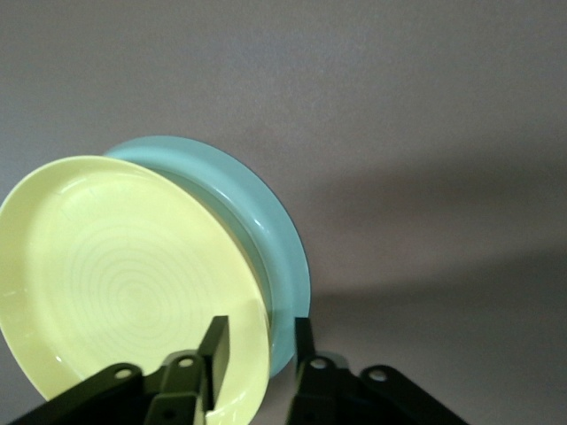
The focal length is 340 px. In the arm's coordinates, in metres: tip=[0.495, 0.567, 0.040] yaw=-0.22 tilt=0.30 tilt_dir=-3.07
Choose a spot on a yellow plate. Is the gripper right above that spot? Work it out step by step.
Yellow plate: pixel (119, 267)
Going straight down, the gripper lands at: (270, 327)
Error right in the picture ≈ -0.106 m
Error up in the picture ≈ 0.016 m
Picture right, in the arm's axes = (cos(yaw), sin(yaw)) = (cos(-0.22), sin(-0.22)) = (0.976, -0.218)
Picture up, in the arm's axes = (-sin(yaw), cos(yaw)) = (0.218, 0.976)
Move = error right * picture right + error up * picture up = -0.106 * (0.976, -0.218) + 0.016 * (0.218, 0.976) = (-0.100, 0.039) m
New position = tip + move = (0.495, 0.567) + (-0.100, 0.039) = (0.395, 0.606) m
Distance to move = sqrt((-0.100)^2 + 0.039^2) = 0.107 m
Lined up (within 0.02 m)? 0.107 >= 0.02, so no
